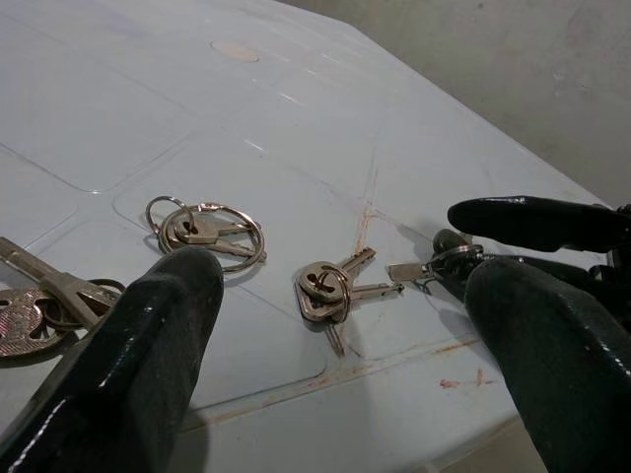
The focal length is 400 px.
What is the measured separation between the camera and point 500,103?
2.755 feet

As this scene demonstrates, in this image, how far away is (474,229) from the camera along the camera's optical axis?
21.8 centimetres

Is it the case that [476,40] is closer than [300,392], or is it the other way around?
[300,392]

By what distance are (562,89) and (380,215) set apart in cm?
69.5

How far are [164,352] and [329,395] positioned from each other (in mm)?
83

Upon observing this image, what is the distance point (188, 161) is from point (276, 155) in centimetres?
6.2

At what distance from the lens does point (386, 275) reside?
0.202 m

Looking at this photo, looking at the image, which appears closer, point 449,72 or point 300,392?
point 300,392

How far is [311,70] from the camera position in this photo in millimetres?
468

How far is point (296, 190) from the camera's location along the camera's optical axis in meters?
0.234

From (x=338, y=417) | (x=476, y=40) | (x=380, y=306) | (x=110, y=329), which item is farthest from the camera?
(x=476, y=40)

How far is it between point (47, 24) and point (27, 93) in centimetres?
12.9

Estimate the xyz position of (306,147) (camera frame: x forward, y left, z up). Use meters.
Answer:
(0.288, 0.010, 0.064)

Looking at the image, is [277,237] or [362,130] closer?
[277,237]

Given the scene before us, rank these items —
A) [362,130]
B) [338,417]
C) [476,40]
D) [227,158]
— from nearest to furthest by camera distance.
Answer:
[338,417], [227,158], [362,130], [476,40]

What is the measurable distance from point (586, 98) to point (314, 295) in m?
0.755

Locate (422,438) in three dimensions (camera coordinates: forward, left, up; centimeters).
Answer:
(13.6, -3.5, -6.8)

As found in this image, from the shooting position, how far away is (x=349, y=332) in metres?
0.162

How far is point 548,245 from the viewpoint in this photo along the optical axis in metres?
0.210

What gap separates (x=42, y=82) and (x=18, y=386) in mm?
196

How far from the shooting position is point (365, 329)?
166 millimetres

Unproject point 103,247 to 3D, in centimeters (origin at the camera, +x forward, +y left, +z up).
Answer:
(14.8, 8.0, -0.4)

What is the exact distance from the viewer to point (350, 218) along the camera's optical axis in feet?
0.760
